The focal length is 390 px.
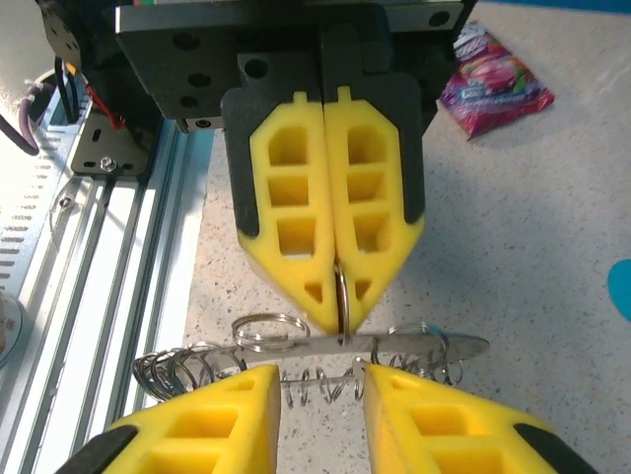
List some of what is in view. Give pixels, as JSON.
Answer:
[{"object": "keyring", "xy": [271, 334]}]

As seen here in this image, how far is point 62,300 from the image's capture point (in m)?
0.309

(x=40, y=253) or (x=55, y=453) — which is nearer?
(x=55, y=453)

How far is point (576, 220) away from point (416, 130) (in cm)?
37.4

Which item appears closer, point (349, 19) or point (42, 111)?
point (349, 19)

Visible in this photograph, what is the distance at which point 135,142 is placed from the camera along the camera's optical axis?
37.4cm

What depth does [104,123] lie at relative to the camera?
1.251 feet

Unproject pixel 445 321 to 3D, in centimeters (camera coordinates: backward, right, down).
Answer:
(-33.2, 11.1, 6.9)

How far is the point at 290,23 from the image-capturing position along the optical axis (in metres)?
0.102

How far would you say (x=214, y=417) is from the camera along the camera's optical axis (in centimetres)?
7.2

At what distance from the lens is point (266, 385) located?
79 mm

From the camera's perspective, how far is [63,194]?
1.151ft

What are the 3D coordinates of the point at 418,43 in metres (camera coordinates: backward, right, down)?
(-0.127, 0.034, -0.065)

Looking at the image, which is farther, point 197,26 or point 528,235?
point 528,235

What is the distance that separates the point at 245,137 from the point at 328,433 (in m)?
0.252

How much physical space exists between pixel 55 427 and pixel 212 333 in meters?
0.123

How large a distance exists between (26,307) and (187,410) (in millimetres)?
312

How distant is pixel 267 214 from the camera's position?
0.101 m
